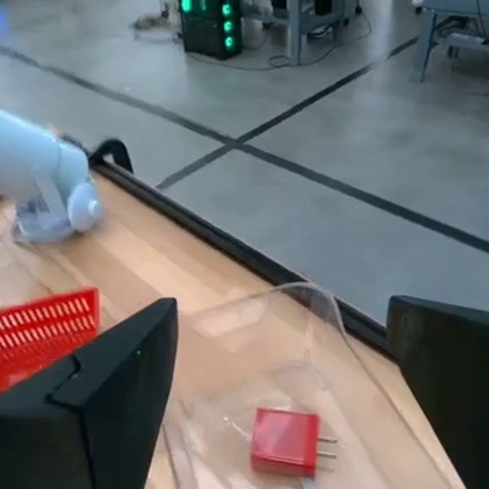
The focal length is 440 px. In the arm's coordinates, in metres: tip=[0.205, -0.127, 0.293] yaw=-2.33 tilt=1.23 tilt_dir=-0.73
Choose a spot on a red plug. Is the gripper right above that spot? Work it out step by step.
Red plug: pixel (285, 454)
Spot straight below the gripper: below the image
Gap right in the image ≈ -0.002 m
Gap up in the image ≈ 0.093 m
Image right, in the arm's axes = (cos(yaw), sin(yaw)) = (cos(-2.33), sin(-2.33)) = (-0.688, -0.725)
Image up, in the arm's axes = (-sin(yaw), cos(yaw)) = (0.725, -0.688)
Move = gap right · image right + gap up · image up = -0.002 · (-0.688, -0.725) + 0.093 · (0.725, -0.688) = (0.069, -0.063) m
New position = tip + move = (0.205, -0.127) + (0.069, -0.063) = (0.274, -0.190) m
Distance to move = √(0.069² + (-0.063)²) = 0.093 m
Lined up (within 0.02 m)? 0.093 ≥ 0.02, so no
